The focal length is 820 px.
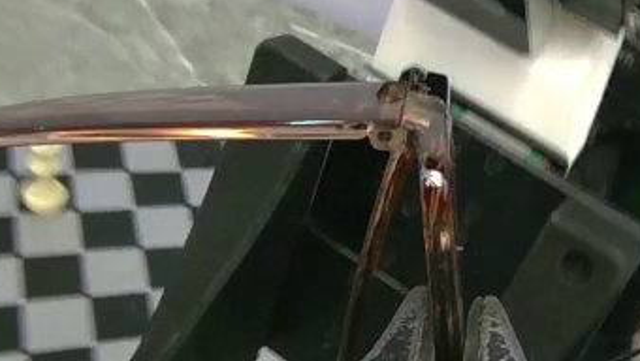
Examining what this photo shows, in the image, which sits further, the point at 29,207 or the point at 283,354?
the point at 29,207

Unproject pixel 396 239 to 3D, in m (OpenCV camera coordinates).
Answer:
(0.020, 0.016, 0.214)

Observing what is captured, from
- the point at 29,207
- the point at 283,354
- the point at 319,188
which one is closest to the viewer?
the point at 319,188

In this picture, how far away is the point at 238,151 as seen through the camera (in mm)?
210

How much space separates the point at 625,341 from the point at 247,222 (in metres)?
0.469

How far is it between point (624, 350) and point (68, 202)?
41.1cm

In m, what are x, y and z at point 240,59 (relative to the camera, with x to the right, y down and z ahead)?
(-0.068, -0.110, 0.778)

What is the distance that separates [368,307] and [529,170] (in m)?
0.067

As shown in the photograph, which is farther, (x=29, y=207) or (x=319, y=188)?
(x=29, y=207)

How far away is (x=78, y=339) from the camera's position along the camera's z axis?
517 mm

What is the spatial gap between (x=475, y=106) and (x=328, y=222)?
0.054m

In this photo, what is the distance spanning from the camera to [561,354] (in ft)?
0.570

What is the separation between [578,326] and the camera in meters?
0.172

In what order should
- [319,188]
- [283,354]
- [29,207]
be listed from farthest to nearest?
[29,207]
[283,354]
[319,188]

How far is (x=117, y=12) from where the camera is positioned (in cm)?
78.3

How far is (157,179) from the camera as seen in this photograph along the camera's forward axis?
0.622 metres

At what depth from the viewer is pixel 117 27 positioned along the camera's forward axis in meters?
0.768

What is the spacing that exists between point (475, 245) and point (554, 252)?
2.7cm

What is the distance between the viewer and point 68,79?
0.706 metres

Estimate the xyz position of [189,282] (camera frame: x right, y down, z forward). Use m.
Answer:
(-0.030, 0.025, 0.202)

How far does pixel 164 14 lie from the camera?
799mm

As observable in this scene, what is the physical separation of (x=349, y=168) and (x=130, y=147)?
1.430ft
